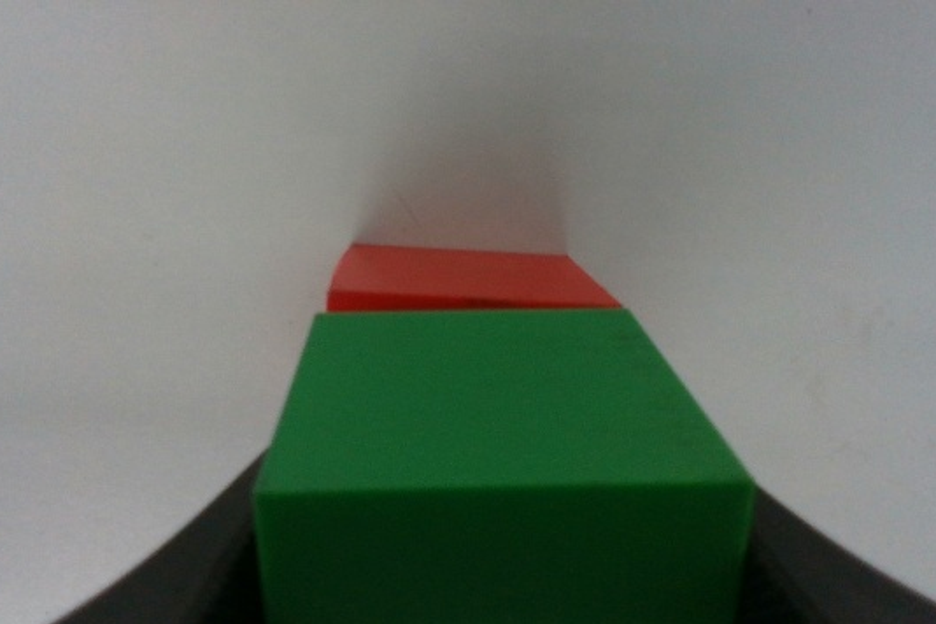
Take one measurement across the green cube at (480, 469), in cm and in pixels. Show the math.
Physical size ≈ 5.5 cm
Edge pixels: (262, 469), (744, 469)
Apparent size = 744 - 262 = 482 px
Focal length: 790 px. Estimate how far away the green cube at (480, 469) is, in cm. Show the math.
Depth = focal length · physical size / apparent size = 790 · 5.5 / 482 = 9.0 cm
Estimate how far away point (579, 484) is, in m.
0.085
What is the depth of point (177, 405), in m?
0.184
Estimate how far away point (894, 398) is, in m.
0.192
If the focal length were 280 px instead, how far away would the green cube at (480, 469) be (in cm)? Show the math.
Depth = focal length · physical size / apparent size = 280 · 5.5 / 482 = 3.2 cm
